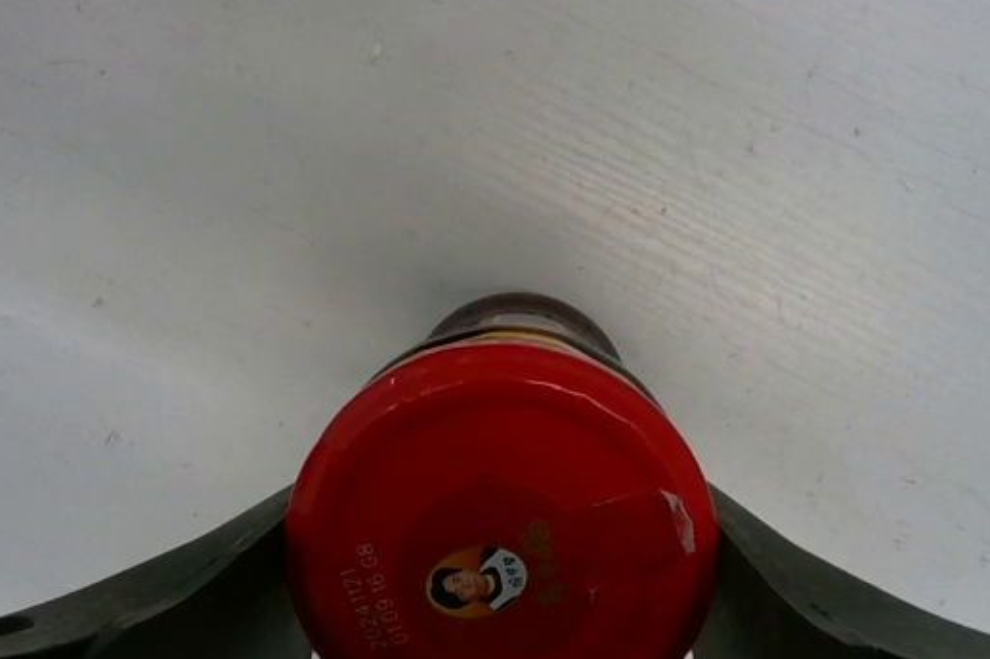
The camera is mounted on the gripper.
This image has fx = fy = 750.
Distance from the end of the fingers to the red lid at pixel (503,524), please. 3.5 centimetres
